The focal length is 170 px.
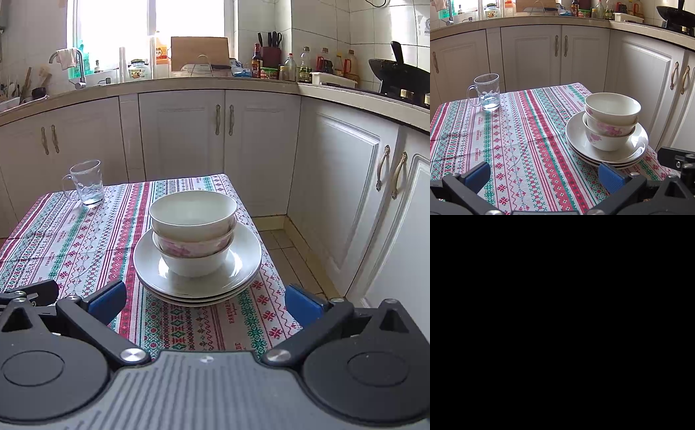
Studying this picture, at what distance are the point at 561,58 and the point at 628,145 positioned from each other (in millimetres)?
904

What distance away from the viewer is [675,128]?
76.2cm

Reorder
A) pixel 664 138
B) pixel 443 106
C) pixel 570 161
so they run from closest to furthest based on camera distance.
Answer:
pixel 570 161, pixel 443 106, pixel 664 138

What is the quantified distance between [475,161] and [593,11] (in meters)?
1.436

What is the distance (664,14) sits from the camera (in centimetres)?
83.4

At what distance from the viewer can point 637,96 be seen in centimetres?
102.7

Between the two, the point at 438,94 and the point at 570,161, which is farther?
the point at 438,94

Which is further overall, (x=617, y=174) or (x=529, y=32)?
(x=529, y=32)

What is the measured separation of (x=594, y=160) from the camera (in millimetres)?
288

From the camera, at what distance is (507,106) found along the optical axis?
0.533 meters

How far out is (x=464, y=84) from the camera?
973 millimetres

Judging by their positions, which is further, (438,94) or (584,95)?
(438,94)

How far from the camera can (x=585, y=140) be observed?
14.67 inches

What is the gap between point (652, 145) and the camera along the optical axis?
93.0 cm

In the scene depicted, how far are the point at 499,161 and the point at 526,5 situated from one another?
135.2 centimetres

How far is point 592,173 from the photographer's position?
12.30 inches

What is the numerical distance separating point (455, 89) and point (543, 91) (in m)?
0.695

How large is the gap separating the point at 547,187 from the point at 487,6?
1.408m

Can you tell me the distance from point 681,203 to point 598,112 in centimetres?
23.4

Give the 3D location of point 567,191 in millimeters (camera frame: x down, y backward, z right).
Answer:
(144, -275, 12)

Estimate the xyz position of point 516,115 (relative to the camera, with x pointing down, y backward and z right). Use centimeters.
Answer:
(2.2, -48.5, -13.0)

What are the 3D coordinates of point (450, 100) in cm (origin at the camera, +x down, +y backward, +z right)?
(-6.1, -97.6, -73.7)

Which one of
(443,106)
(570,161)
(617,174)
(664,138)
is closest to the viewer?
(617,174)
